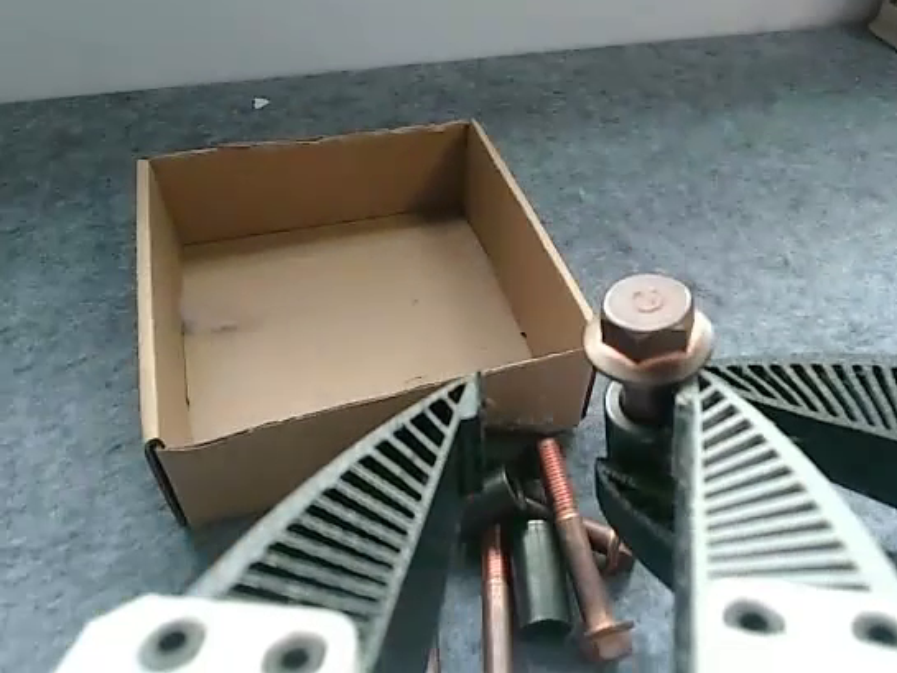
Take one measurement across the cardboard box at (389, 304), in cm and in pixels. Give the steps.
Actual span ≈ 14.4 cm
Edge pixels: (140, 346), (570, 275)
Apparent span = √((570 - 140)² + (346 - 275)²) = 436 px
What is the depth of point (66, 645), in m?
0.219
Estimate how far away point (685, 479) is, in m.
0.099
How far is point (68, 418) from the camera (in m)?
0.273
